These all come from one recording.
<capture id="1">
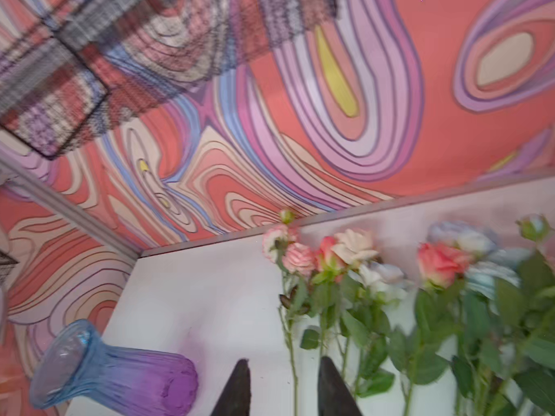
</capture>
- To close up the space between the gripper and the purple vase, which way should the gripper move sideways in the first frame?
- Left.
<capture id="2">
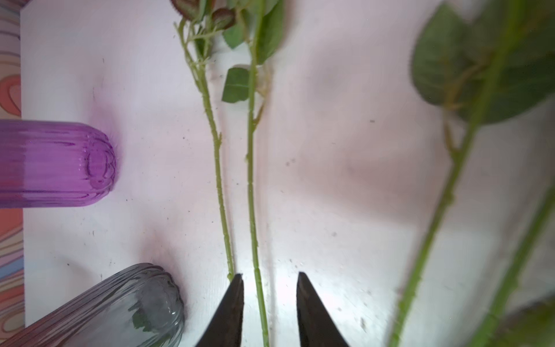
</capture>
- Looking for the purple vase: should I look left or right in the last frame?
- Left.
